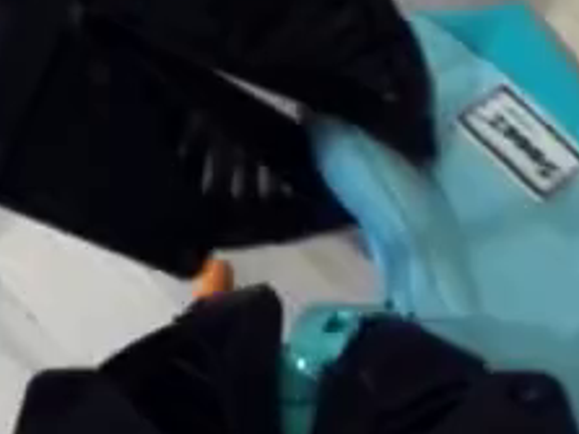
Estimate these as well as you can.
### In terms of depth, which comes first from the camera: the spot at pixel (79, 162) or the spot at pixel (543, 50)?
spot at pixel (79, 162)

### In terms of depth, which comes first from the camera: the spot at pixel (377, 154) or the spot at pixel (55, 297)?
spot at pixel (377, 154)

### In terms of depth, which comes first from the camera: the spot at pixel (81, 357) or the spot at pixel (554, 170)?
spot at pixel (554, 170)

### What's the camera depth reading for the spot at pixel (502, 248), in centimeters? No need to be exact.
22

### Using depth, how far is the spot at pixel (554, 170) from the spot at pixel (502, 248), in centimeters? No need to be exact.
3

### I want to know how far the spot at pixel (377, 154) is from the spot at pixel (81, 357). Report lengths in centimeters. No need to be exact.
18

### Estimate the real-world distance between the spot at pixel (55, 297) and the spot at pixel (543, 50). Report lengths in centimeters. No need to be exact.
20

